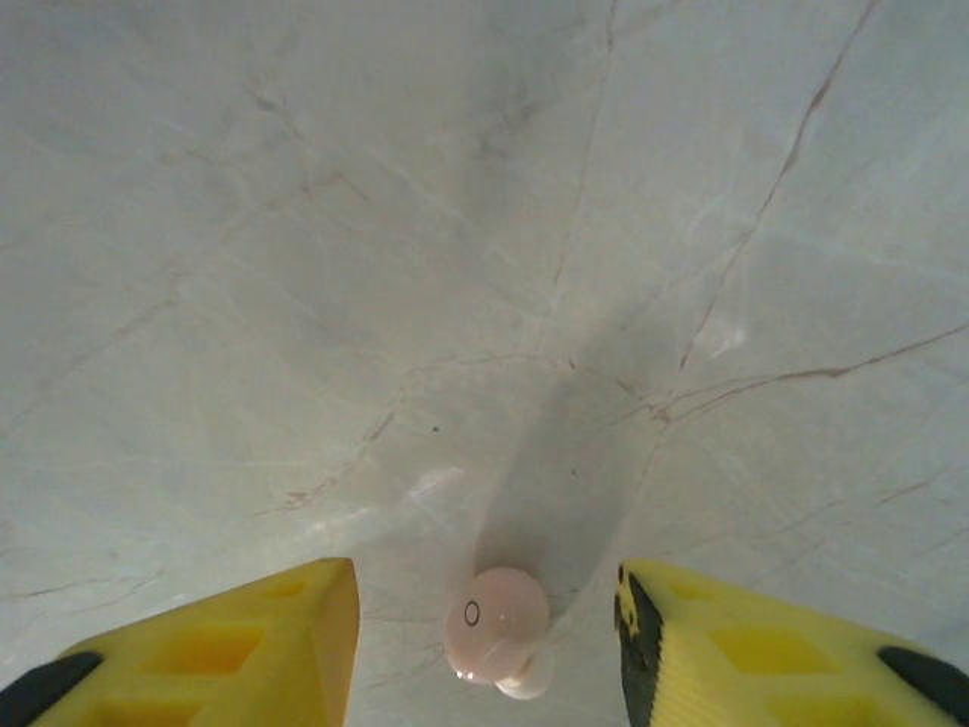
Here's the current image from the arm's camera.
fingertips to the tiny pinkish-white plastic earbud, forward component along the tool axis only? Use centimeters.
Answer: 0.6 centimeters
Calculate the tool-frame translation, excluding approach, that aligns the gripper with the tiny pinkish-white plastic earbud. Use centimeters.
Answer: 0.2 centimeters right / 1.5 centimeters down
